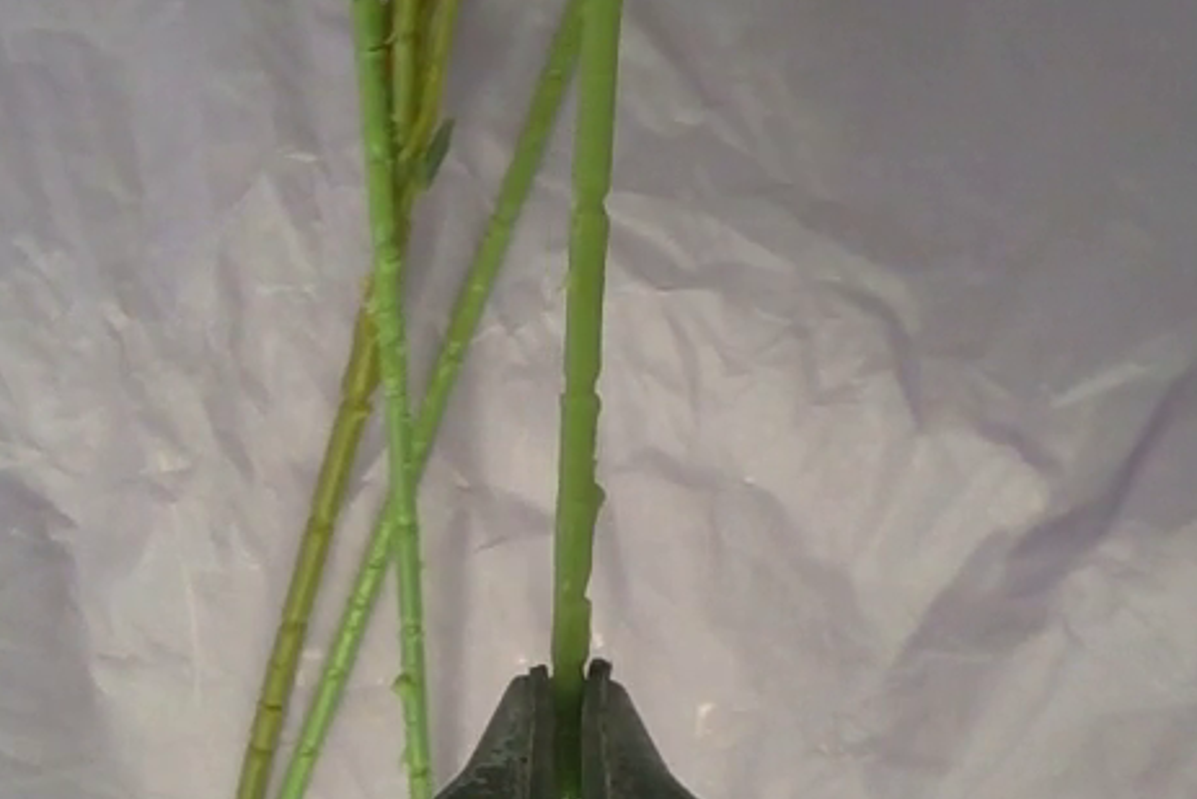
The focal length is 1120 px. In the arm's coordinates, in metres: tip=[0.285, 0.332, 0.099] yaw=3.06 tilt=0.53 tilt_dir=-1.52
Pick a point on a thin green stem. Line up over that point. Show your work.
Thin green stem: pixel (544, 107)
Where the gripper would land: (603, 508)
Gap right in the image ≈ -0.012 m
Gap up in the image ≈ 0.074 m
Image right, in the arm's axes = (cos(yaw), sin(yaw)) = (cos(3.06), sin(3.06)) = (-0.997, 0.082)
Image up, in the arm's axes = (-sin(yaw), cos(yaw)) = (-0.082, -0.997)
Move = gap right × image right + gap up × image up = -0.012 × (-0.997, 0.082) + 0.074 × (-0.082, -0.997) = (0.006, -0.075) m
Goal = tip + move = (0.285, 0.332) + (0.006, -0.075) = (0.291, 0.257) m
Length of the move = √(0.006² + (-0.075)²) = 0.075 m
Lined up to begin with (within 0.02 m)? 0.075 ≥ 0.02, so no
